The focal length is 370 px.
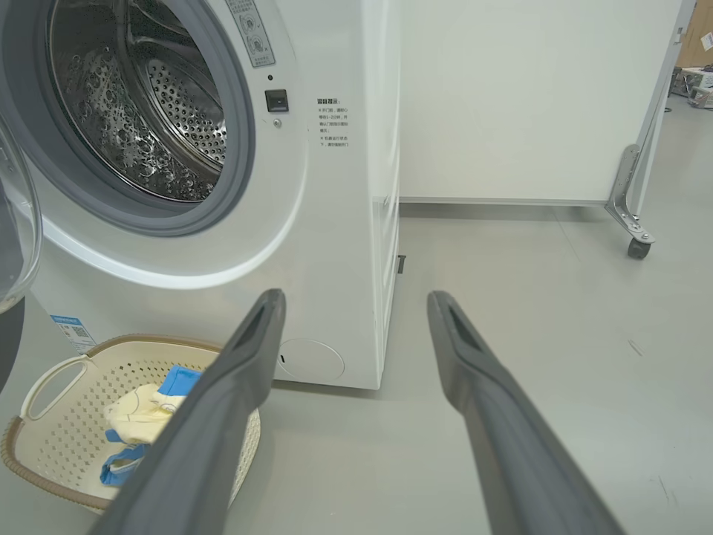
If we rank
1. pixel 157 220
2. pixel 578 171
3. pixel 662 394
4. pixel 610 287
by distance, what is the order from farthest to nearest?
pixel 578 171 → pixel 610 287 → pixel 662 394 → pixel 157 220

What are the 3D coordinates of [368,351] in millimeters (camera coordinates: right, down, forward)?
(14, 112, 492)

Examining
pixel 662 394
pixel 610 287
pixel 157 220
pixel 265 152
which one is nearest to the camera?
pixel 265 152

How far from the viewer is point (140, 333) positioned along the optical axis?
545mm

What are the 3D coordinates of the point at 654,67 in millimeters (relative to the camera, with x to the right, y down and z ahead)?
(611, -409, 749)

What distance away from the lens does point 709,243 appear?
2.857ft

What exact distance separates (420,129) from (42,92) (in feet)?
2.358

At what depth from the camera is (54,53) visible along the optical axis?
15.90 inches

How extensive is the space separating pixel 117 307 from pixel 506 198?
884mm

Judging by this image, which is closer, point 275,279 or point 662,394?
point 275,279

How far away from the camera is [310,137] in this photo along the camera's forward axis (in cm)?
33.2

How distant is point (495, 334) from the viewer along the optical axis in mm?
668

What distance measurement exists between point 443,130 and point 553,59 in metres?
0.255

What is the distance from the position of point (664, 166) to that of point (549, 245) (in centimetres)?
77.5

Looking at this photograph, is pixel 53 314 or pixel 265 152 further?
pixel 53 314

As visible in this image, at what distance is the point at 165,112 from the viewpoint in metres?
0.618

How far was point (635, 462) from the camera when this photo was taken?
0.470 metres

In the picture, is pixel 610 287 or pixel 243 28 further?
pixel 610 287

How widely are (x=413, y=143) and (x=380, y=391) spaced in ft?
1.984

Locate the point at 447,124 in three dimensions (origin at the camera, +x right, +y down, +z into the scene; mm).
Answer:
(212, -336, 867)

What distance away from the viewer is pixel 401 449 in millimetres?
498

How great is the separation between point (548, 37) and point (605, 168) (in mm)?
335

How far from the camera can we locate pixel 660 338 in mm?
640
